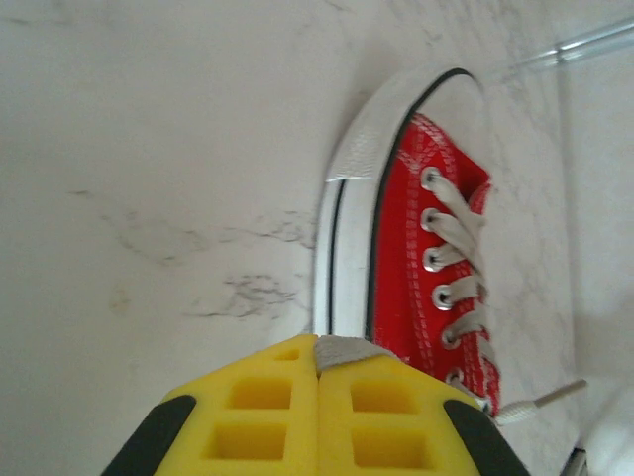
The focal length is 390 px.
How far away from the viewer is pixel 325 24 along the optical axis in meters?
0.169

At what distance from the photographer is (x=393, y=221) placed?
0.145m

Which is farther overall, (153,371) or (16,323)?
(153,371)

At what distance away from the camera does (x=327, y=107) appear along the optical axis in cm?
16.6

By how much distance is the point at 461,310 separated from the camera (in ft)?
0.511

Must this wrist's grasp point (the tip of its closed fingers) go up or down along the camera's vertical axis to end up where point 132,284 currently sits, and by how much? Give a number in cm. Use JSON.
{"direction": "up", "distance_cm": 1.8}

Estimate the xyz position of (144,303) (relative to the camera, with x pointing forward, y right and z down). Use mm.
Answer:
(100, -44, 17)

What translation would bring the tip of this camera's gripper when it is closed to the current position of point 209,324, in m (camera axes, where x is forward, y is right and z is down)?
(0.019, -0.032, -0.004)

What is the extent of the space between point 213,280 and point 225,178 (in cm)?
3.2

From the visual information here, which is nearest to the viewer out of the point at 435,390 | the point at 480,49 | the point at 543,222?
the point at 435,390

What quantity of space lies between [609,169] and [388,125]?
720mm

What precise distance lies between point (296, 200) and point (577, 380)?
0.717 m

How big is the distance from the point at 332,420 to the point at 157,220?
72 millimetres

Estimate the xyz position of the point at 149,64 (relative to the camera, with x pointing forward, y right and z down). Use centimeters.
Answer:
(10.5, -4.6, -4.7)

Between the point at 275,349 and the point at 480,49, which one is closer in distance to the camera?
the point at 275,349

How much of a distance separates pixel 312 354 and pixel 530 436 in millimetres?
413

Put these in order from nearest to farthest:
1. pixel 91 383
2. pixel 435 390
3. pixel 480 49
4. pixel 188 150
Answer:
1. pixel 435 390
2. pixel 91 383
3. pixel 188 150
4. pixel 480 49

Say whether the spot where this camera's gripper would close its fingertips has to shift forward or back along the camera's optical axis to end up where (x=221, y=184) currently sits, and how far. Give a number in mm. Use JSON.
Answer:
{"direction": "forward", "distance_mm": 26}

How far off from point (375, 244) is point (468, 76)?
9.6 centimetres

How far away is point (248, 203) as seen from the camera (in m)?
0.129

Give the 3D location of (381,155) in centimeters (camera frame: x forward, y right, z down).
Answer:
(15.0, 2.6, -3.1)

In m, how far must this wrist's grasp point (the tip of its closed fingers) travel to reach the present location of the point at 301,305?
0.050

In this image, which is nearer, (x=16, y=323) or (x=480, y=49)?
(x=16, y=323)

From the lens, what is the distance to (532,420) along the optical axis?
395 millimetres

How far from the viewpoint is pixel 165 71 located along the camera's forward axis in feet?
0.358

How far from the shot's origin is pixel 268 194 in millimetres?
136

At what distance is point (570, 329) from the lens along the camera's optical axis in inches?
24.18
